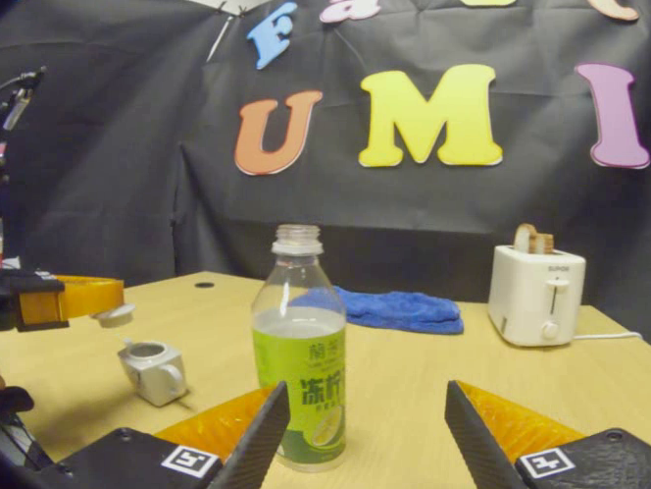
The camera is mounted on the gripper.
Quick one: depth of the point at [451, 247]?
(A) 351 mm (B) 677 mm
B
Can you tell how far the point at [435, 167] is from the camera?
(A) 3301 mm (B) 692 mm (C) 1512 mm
B
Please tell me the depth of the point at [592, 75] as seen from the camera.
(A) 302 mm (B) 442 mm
B
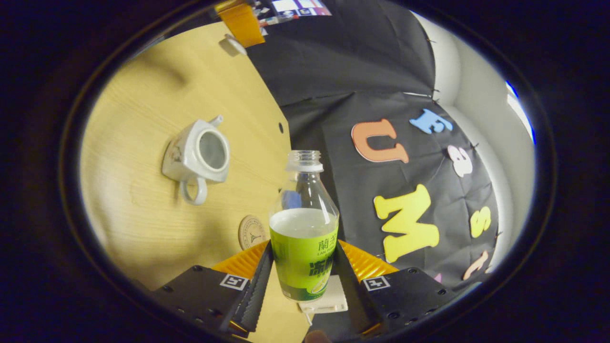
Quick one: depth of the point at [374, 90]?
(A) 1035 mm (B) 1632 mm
A
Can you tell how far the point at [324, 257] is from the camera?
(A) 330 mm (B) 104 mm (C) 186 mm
B
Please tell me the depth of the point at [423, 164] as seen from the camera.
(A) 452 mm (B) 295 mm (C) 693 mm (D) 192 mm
C
